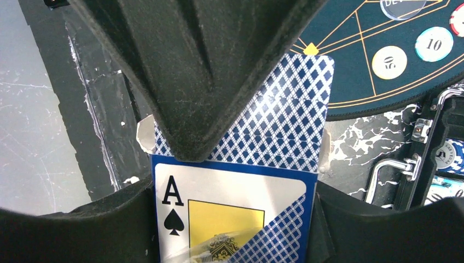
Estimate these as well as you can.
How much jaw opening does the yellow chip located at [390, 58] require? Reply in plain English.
Around 4 centimeters across.
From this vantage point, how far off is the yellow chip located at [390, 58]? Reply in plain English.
The camera is 29 centimeters from the yellow chip located at [390, 58].
